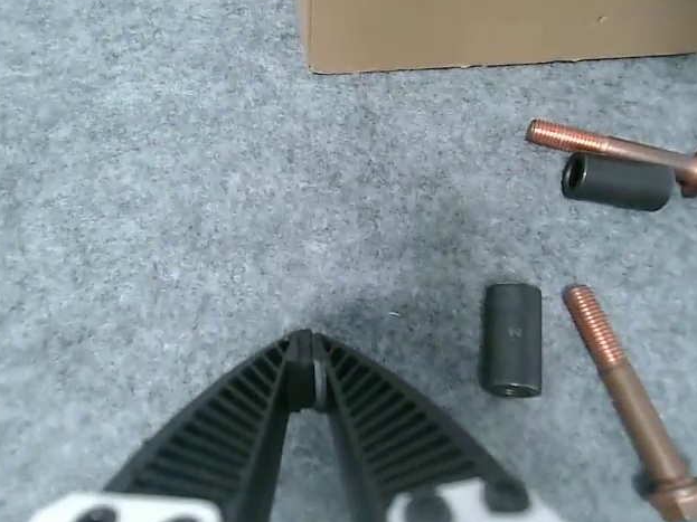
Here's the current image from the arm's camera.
I'm checking: the spot at (577,218) further than 150 mm from the camera?
yes
Could you estimate how far the spot at (257,203) is from the camera, in mm?
approximately 184 mm
What's the depth to the spot at (326,400), in mm?
approximately 118 mm
